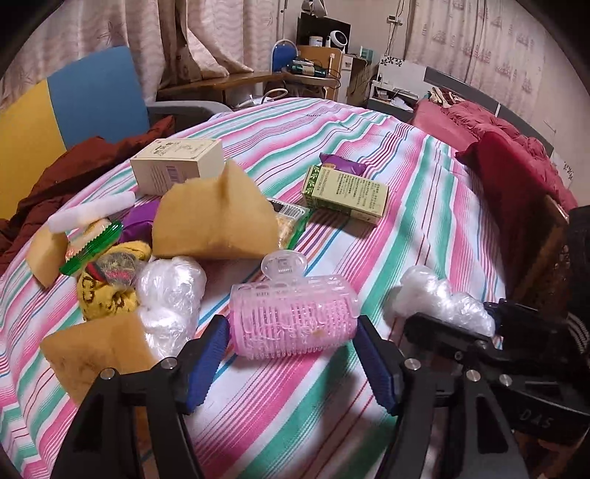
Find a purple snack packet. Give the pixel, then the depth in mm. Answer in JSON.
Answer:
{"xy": [341, 164], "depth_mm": 218}

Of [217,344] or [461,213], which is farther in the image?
[461,213]

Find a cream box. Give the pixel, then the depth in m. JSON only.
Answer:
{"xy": [177, 168], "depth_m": 0.187}

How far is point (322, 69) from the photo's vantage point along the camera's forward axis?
1.267 meters

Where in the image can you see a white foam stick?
[92,212]

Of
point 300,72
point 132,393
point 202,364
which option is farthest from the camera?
point 300,72

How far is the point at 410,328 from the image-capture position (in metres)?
0.112

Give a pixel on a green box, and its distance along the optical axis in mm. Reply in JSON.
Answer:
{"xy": [345, 193], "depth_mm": 176}

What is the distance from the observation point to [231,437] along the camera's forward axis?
89 millimetres

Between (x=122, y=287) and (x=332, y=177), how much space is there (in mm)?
175

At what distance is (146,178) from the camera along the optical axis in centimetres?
20.5

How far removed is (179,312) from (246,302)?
4.0 centimetres

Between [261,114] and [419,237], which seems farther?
[261,114]

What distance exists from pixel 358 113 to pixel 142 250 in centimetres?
56.1

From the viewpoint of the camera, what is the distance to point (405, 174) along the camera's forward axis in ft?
0.886

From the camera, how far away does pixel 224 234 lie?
10.9cm

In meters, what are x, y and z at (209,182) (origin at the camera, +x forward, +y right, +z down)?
(0.129, -0.050, -0.047)

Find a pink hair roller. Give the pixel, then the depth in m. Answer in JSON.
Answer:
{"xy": [295, 319], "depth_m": 0.104}

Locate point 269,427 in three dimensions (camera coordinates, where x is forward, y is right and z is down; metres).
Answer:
(0.095, -0.011, 0.090)

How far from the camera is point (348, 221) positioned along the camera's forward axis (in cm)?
19.9

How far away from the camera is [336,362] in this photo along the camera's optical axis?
0.121 m

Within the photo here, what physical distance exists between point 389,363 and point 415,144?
0.439 metres

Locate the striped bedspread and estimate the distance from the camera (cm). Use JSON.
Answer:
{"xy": [424, 221], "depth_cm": 20.6}
